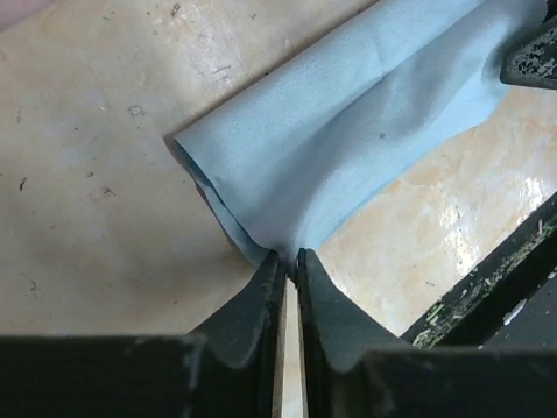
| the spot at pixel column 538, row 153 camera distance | 8.2 inches. |
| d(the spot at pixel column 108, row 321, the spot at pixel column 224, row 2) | 3.8 inches. |
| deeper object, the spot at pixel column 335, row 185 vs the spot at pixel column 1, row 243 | The spot at pixel column 335, row 185. |
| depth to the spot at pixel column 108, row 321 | 5.2 inches. |
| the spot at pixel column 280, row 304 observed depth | 4.1 inches. |
